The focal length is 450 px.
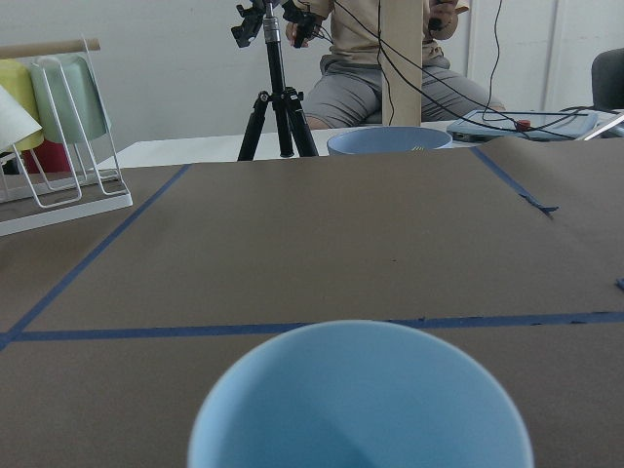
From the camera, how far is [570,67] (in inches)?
91.74

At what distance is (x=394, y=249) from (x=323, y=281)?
7.3 centimetres

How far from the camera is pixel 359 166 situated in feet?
1.91

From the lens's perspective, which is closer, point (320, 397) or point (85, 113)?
point (320, 397)

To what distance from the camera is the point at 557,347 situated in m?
0.25

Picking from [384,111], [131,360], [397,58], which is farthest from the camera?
[384,111]

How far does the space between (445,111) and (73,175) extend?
115.0 cm

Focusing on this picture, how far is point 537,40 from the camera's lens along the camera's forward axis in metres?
2.27

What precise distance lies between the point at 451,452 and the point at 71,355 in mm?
233

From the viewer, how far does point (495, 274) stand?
0.32 metres

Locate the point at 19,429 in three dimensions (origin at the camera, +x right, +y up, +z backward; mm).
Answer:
(-146, -96, -225)

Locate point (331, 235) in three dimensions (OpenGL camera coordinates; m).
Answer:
(0.017, 0.001, -0.403)

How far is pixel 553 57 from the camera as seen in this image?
7.577 ft

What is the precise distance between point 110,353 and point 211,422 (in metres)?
0.17

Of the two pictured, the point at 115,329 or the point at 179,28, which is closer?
the point at 115,329

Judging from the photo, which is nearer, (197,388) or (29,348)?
(197,388)

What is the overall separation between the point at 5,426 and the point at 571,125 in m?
1.10

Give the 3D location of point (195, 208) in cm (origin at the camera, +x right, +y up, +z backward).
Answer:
(-12.7, 3.1, -49.1)

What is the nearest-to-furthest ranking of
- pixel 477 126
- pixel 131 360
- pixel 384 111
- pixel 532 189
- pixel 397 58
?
pixel 131 360 < pixel 532 189 < pixel 477 126 < pixel 397 58 < pixel 384 111

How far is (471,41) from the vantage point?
227.2 cm

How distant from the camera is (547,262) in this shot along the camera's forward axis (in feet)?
1.08

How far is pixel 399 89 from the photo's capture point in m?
1.14

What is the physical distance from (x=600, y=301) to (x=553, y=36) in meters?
2.47
